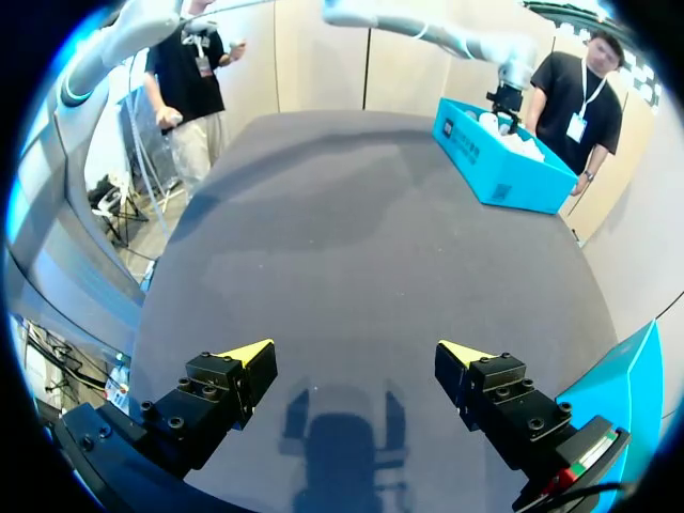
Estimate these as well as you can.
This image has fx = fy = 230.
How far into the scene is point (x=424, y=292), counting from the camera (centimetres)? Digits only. 29.4
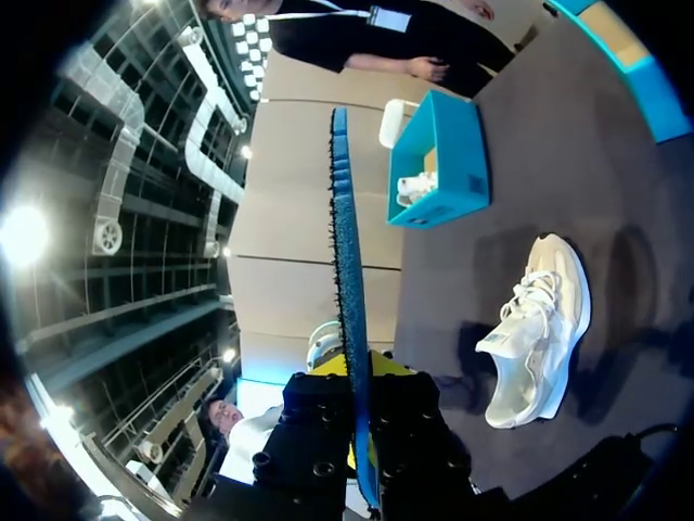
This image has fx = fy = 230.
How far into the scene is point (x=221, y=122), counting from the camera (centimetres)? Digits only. 369.7
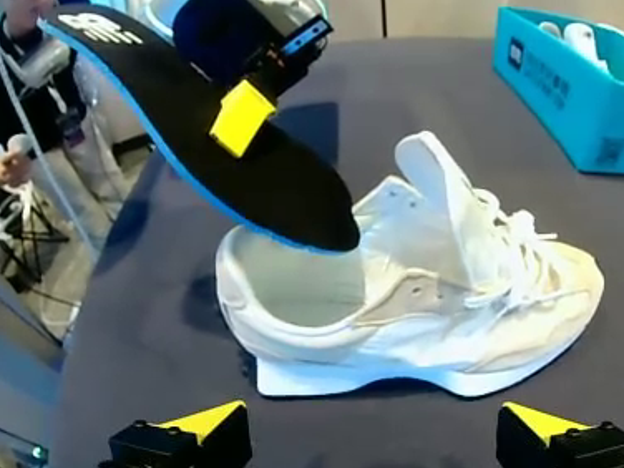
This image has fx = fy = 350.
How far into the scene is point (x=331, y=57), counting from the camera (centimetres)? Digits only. 71.8
